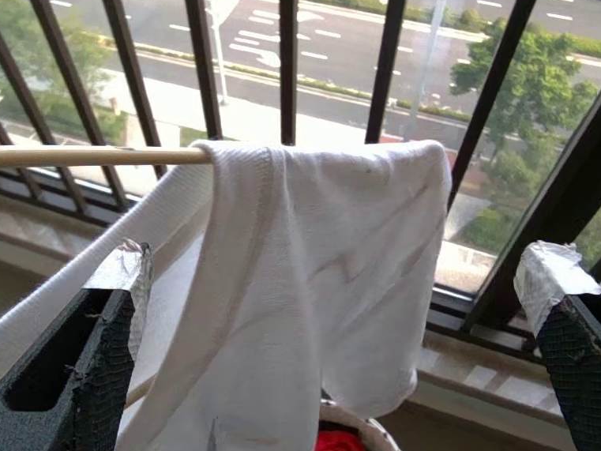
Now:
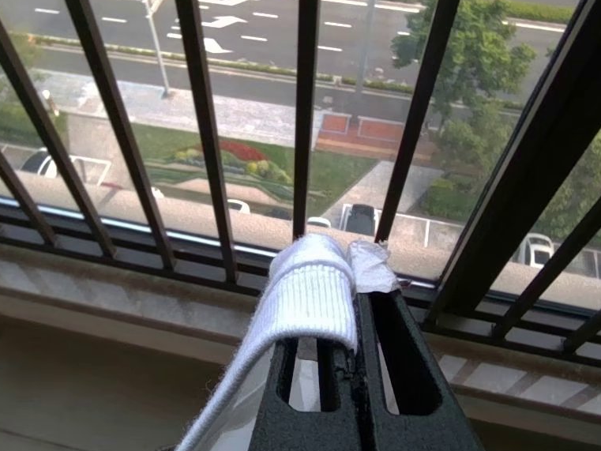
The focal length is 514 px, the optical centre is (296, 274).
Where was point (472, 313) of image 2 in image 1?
[505, 328]
